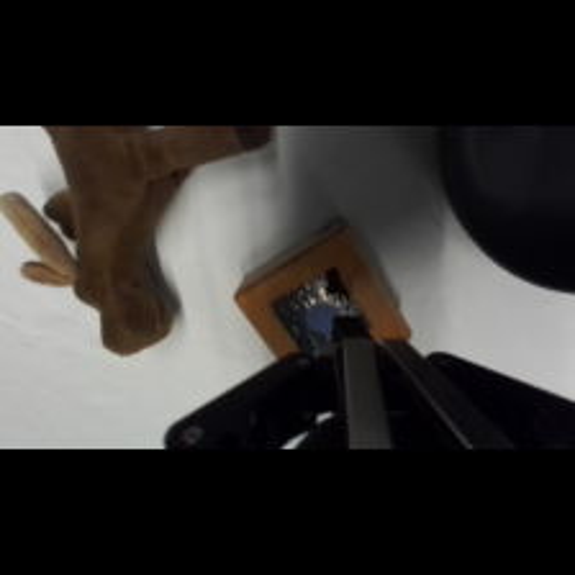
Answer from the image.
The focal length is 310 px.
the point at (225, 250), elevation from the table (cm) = 0.0
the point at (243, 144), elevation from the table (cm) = 4.2
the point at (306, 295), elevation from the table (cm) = 3.6
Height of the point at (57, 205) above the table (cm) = 1.9
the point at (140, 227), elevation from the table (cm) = 3.7
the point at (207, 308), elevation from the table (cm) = 0.0
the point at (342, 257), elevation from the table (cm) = 3.6
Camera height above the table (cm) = 22.9
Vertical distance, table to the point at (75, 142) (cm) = 5.1
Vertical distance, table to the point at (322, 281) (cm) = 3.6
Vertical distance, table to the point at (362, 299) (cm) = 3.5
